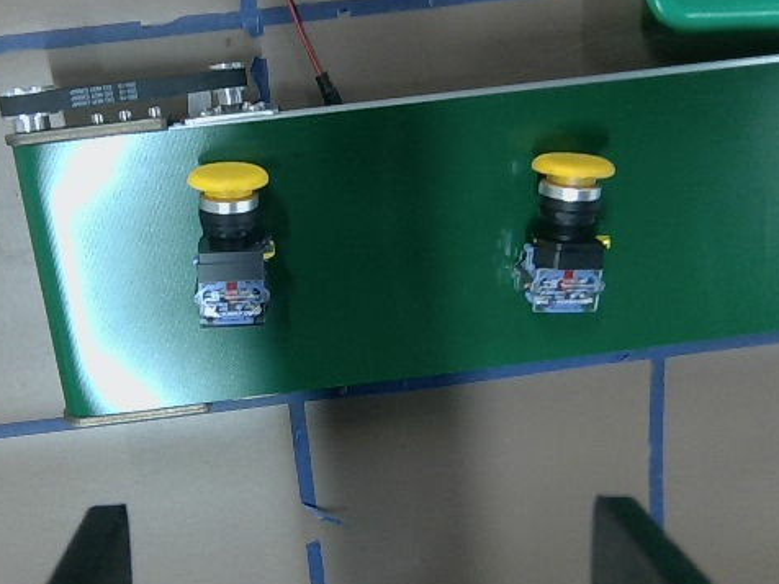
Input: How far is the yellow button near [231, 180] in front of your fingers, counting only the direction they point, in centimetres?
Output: 21.0 cm
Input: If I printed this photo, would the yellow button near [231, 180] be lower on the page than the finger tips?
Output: no
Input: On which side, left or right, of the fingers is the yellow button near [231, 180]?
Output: left
